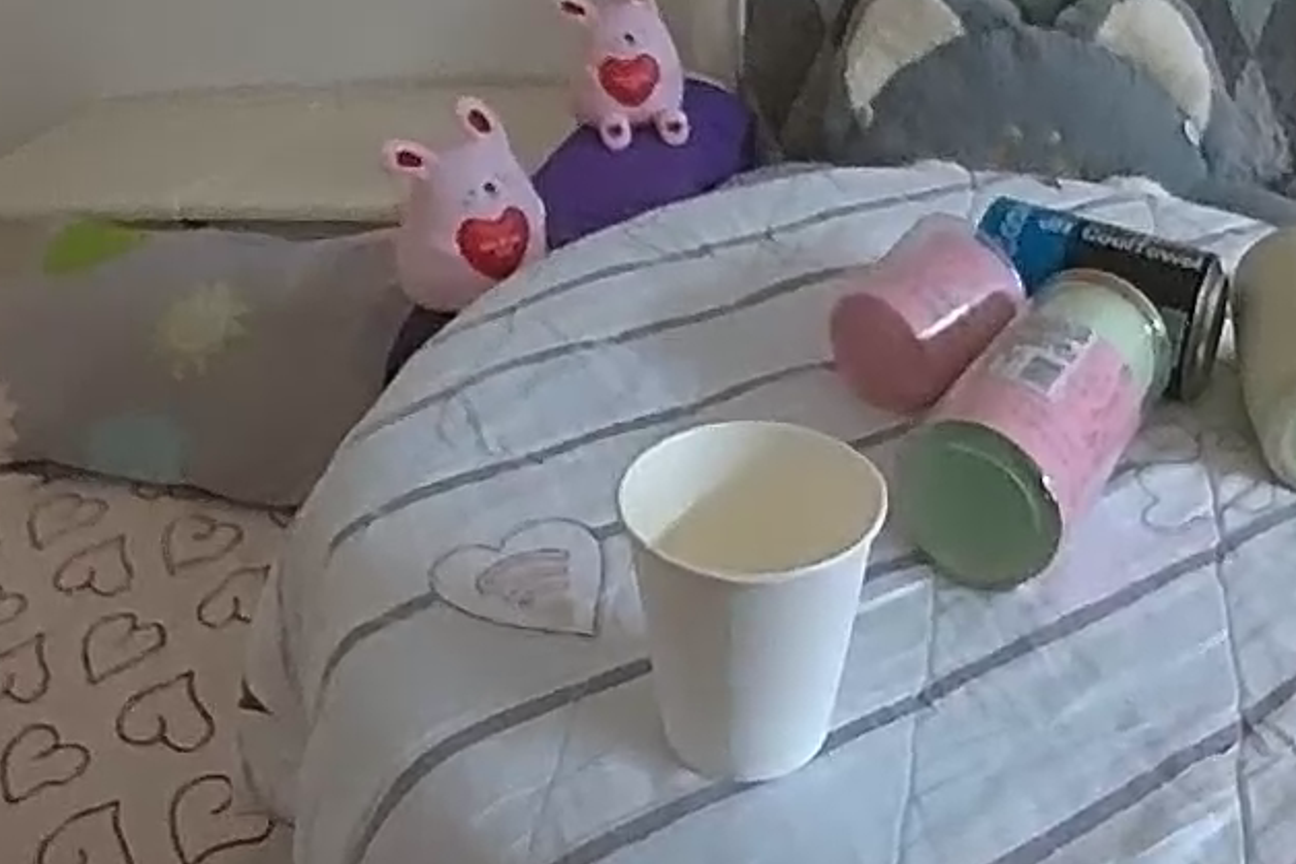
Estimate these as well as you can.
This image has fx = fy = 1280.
In a top-to-bottom list of what's in the photo, would the small pink cup seen at (x=923, y=316) be placed ahead of the white paper cup seen at (x=752, y=599)?
Answer:
yes
If the arm must stay on the far side of the dark can seen at (x=1109, y=254) from the white paper cup seen at (x=752, y=599), which side of the dark can seen at (x=1109, y=254) should it be on, left or right?
Answer:
right
If the white paper cup seen at (x=752, y=599) rolls and bumps the pink-green can seen at (x=1041, y=423), does the pink-green can seen at (x=1041, y=423) get pushed left or right as the camera sees it?
Answer:
right
